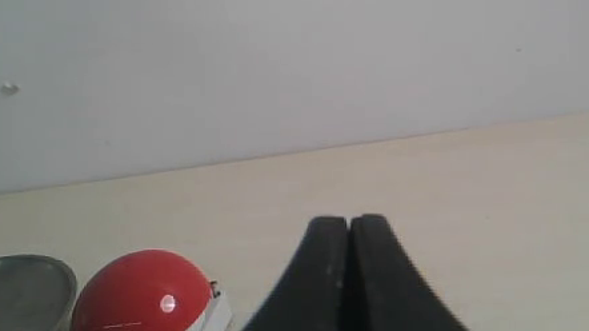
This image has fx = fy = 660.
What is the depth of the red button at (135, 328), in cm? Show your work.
Actual size ≈ 9.8 cm
Edges: (69, 328), (227, 328)
Size in the image = 227 - 69 = 158 px
Distance = focal length * actual size / size in the image = 660 * 9.8 / 158 = 40.9 cm
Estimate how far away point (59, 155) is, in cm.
73.9
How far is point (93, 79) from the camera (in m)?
0.697
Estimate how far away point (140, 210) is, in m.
0.656
